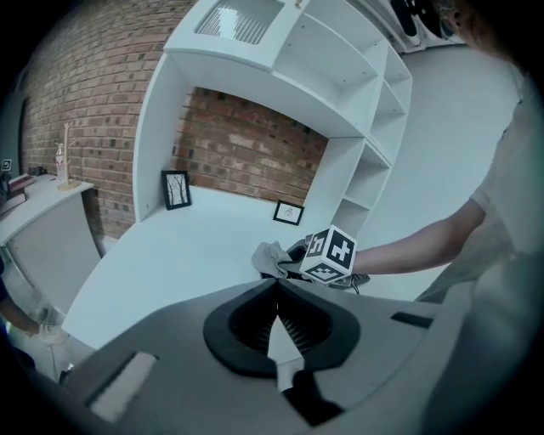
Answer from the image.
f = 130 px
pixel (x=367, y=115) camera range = 37 cm
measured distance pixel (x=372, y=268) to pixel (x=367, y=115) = 56 cm
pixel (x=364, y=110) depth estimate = 38 cm
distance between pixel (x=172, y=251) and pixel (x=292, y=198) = 66 cm
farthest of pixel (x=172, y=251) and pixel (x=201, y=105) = pixel (x=201, y=105)
